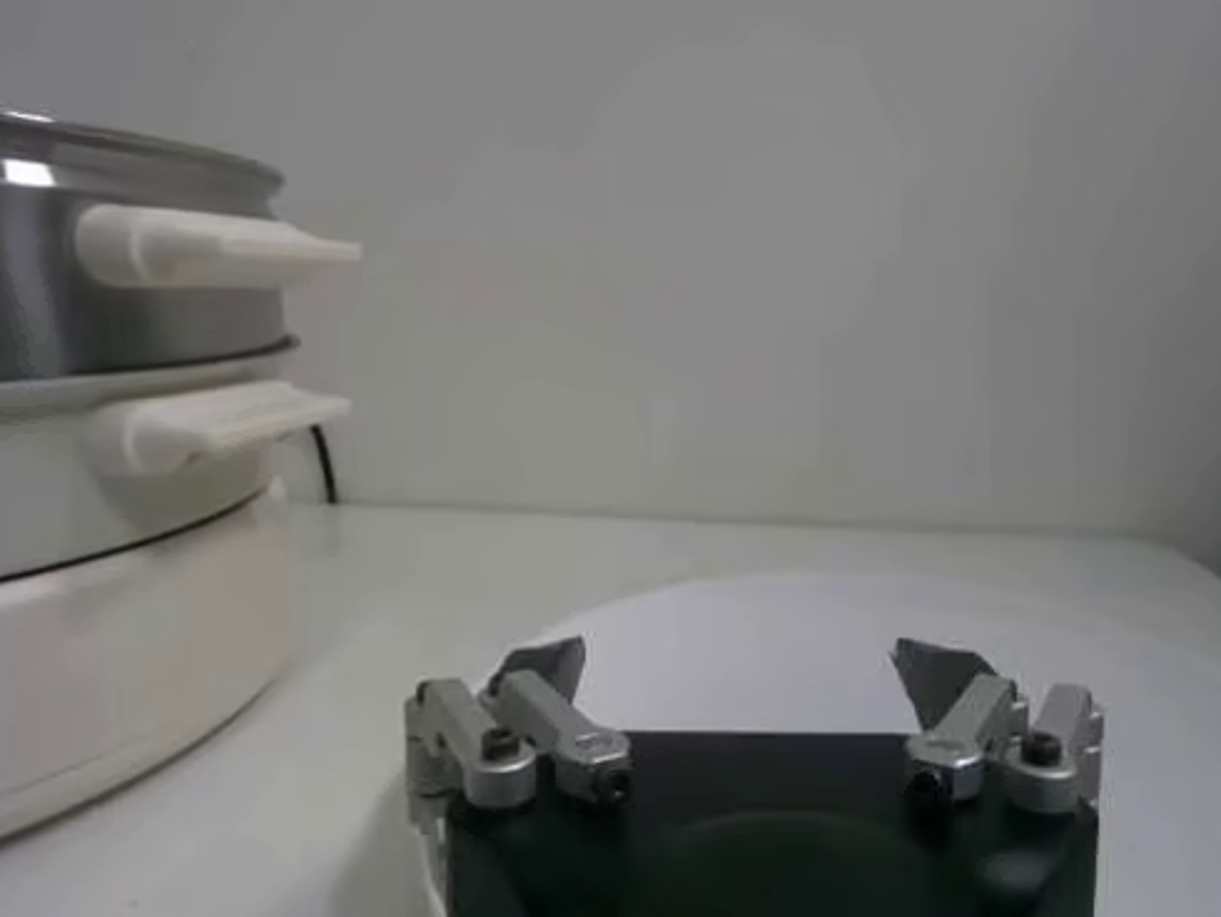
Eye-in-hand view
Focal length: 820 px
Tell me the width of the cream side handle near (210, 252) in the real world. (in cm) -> Best guess: 2.3cm.
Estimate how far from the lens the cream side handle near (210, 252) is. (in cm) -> Around 25.0cm.
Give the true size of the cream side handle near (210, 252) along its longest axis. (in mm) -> close to 91mm
